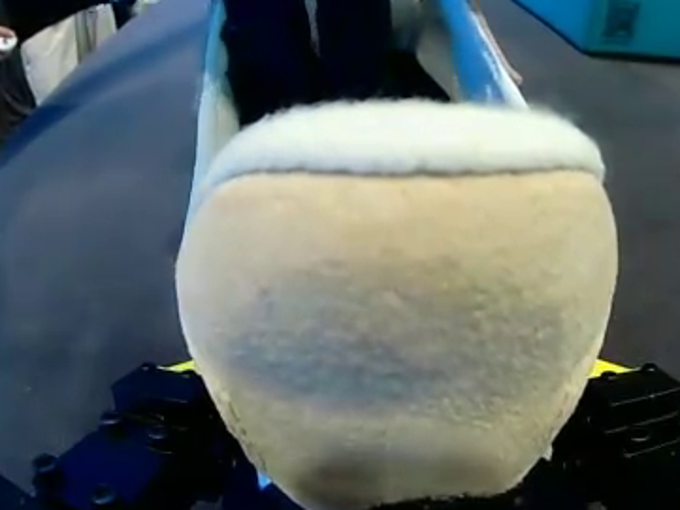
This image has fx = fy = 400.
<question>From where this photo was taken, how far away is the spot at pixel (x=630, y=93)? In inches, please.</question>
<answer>Approx. 9.4 inches.</answer>
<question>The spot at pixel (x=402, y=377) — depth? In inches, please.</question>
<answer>Approx. 1.9 inches.</answer>
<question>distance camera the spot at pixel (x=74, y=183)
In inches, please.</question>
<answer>Approx. 9.7 inches.</answer>
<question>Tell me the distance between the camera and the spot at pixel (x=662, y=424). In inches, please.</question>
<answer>Approx. 2.2 inches.</answer>
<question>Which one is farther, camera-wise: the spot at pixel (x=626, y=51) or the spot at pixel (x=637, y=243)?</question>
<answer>The spot at pixel (x=626, y=51).</answer>
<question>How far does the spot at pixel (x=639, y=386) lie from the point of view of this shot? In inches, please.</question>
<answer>Approx. 2.5 inches.</answer>
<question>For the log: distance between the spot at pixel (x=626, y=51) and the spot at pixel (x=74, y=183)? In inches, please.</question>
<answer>Approx. 20.0 inches.</answer>
